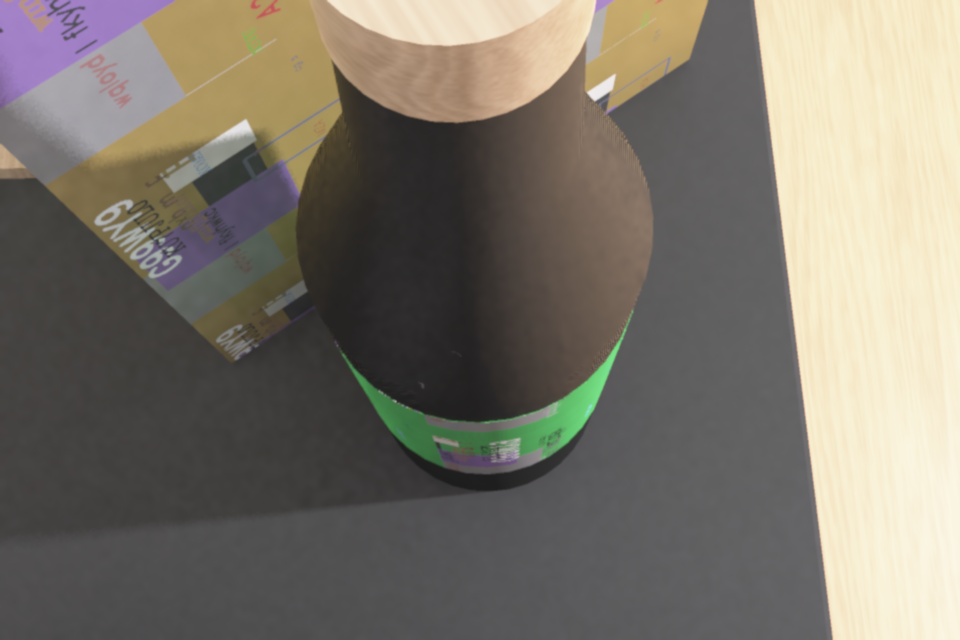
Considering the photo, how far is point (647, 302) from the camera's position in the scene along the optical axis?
1.116 ft

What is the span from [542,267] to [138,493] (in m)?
0.198

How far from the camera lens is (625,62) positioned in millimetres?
326

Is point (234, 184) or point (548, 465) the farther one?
point (548, 465)

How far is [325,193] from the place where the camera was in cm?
17.9

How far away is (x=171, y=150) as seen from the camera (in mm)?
217

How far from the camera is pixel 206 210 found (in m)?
0.247

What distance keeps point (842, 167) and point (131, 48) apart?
2.942ft

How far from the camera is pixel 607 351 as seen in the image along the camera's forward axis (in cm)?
20.8

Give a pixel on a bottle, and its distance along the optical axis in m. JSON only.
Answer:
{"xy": [473, 229], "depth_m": 0.156}

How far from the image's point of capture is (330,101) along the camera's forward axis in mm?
239

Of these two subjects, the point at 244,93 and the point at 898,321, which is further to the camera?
the point at 898,321

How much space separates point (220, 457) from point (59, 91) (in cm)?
16.7

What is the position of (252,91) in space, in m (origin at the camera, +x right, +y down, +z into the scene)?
(-0.041, -0.041, 0.217)

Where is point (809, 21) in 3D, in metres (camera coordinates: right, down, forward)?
(0.284, -0.257, 1.036)

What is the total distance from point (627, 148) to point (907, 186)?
0.871 m

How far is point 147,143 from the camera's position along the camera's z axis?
21.0cm

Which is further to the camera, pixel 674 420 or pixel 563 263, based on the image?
pixel 674 420
